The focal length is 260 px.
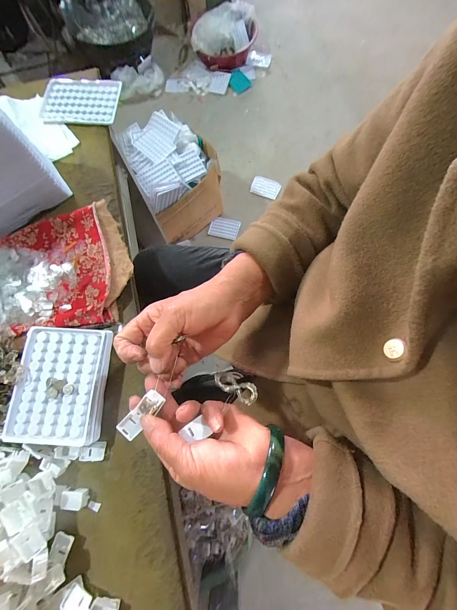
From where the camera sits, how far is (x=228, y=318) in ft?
0.84

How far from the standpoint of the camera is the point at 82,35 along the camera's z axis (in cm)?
116.8

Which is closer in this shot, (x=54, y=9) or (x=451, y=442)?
(x=451, y=442)

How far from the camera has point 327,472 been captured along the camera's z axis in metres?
0.20

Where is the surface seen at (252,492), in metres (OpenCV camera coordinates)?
(0.018, 0.141, 0.194)

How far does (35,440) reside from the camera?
289 mm

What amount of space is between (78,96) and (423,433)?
639mm

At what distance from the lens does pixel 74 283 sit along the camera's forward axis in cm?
34.8

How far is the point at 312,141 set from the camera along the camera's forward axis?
1313mm

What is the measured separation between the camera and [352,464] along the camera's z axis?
0.21 m

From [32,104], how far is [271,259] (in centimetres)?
49.2

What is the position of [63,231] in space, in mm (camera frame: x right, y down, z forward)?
(-229, -102, 360)

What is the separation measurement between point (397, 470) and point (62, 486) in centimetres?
34.1

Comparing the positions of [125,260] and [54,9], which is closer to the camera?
[125,260]

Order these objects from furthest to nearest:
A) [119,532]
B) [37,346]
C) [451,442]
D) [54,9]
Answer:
1. [54,9]
2. [37,346]
3. [119,532]
4. [451,442]

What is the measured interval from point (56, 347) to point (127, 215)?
0.30 m

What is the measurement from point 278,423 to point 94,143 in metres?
0.53

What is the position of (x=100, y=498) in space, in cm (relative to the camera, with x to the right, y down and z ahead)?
(-14.5, 22.0, 29.4)

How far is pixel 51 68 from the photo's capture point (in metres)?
1.22

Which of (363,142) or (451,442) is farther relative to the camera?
(363,142)

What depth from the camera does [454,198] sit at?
11.6 centimetres

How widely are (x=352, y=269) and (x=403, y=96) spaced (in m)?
0.14

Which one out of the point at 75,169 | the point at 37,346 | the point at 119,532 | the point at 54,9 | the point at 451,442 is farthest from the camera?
the point at 54,9
